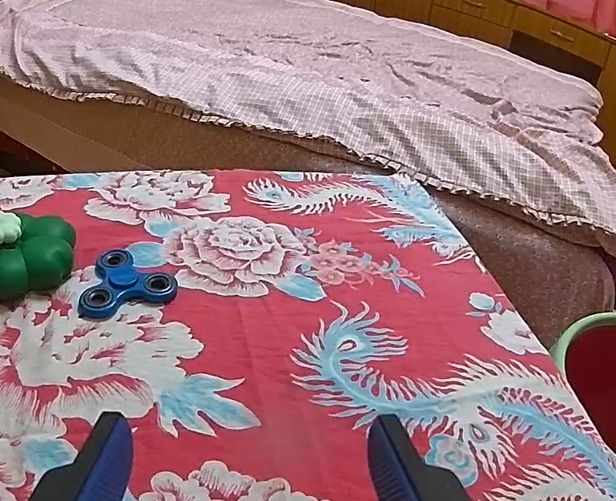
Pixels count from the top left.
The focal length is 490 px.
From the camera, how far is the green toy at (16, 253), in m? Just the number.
0.313
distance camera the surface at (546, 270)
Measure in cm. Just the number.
74.2
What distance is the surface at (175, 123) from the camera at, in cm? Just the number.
97.0
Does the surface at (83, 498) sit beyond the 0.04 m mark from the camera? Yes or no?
yes
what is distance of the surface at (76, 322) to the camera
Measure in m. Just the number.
0.307
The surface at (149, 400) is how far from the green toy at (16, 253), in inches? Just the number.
6.1
